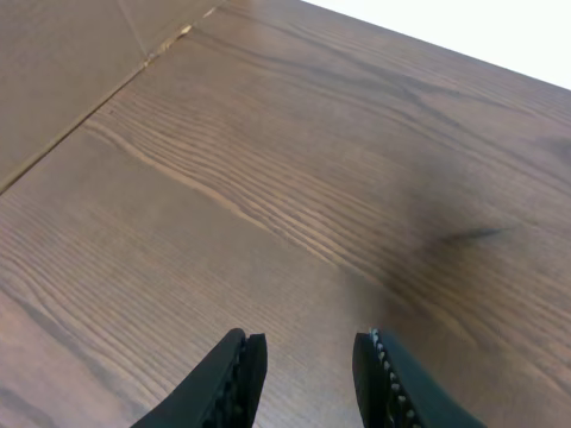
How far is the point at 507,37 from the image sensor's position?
0.45 metres

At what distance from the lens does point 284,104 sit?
1.588 feet

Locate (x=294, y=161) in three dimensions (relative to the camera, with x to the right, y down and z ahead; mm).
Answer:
(11, -60, 439)

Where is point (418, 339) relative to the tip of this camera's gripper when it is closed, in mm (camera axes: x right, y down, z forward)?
(112, 77, 237)

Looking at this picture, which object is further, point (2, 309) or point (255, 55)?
point (255, 55)

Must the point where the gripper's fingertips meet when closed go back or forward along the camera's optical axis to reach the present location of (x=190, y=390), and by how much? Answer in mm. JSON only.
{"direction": "back", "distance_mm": 30}

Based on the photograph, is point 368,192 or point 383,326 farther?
point 368,192

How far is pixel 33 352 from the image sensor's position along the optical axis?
0.36 metres

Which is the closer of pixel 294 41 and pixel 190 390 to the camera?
pixel 190 390

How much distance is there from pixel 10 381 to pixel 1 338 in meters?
0.04

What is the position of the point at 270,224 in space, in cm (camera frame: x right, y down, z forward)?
(-1.4, 1.1, 40.3)

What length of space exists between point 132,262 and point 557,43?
20.79 inches

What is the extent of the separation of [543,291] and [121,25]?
55.2 centimetres

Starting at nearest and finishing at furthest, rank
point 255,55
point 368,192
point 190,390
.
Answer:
point 190,390 < point 368,192 < point 255,55

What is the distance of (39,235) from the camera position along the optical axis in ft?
1.38

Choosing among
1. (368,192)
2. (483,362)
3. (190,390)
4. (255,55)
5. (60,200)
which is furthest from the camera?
(255,55)

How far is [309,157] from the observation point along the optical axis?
440 millimetres

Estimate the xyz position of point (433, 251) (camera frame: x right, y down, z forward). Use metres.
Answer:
(0.146, 0.037, 0.370)

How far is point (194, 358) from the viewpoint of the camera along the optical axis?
34.4cm

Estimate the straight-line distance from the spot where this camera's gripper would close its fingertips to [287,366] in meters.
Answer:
0.26

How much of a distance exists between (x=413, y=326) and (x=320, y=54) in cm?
37.4

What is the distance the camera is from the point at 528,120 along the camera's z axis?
436 millimetres

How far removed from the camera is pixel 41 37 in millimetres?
420

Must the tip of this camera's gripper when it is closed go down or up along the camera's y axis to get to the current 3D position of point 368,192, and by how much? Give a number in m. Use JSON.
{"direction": "up", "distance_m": 0.057}

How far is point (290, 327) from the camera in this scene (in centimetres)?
34.9

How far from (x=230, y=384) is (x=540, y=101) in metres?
0.52

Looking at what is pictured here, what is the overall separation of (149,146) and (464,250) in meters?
0.37
